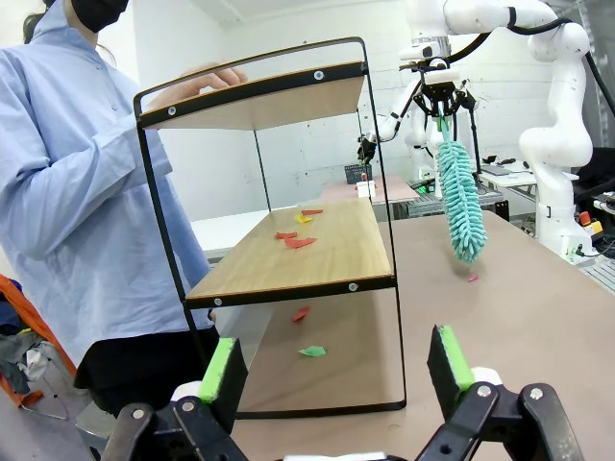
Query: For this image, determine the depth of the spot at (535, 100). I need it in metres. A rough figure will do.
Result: 3.19 metres
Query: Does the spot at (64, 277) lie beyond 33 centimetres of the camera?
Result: yes
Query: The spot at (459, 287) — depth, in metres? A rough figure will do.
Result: 0.58 metres
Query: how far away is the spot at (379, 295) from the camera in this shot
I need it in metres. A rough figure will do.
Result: 0.61 metres
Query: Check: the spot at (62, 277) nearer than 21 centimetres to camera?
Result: no
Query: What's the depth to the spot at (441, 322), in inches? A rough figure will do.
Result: 19 inches
